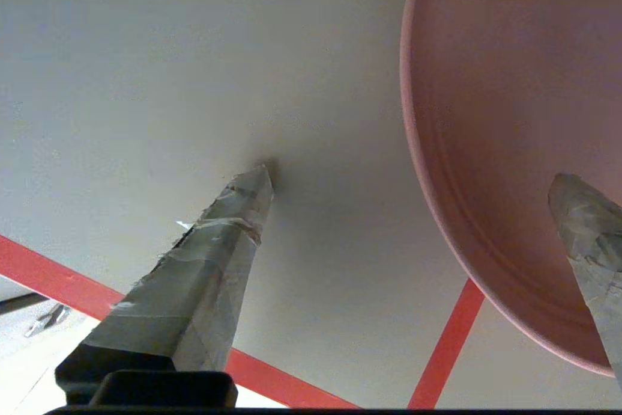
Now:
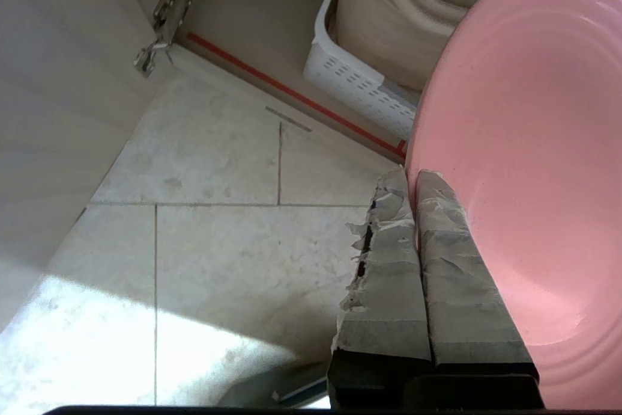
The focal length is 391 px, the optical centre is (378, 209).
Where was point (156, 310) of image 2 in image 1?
out of view
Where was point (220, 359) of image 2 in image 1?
out of view
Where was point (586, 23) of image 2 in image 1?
out of view
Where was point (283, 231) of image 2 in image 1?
out of view
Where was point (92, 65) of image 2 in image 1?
out of view
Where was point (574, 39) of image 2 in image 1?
out of view
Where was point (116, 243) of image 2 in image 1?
out of view
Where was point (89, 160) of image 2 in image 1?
out of view
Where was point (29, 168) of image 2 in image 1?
out of view
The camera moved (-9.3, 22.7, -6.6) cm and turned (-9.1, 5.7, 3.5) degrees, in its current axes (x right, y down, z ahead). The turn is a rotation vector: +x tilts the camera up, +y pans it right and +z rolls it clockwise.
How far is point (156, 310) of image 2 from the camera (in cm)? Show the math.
In image 1: out of view, so can't triangulate
Depth by eye ~ 58.6 cm
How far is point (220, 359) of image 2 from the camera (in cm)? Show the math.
In image 1: out of view, so can't triangulate
Depth by eye ~ 62.5 cm
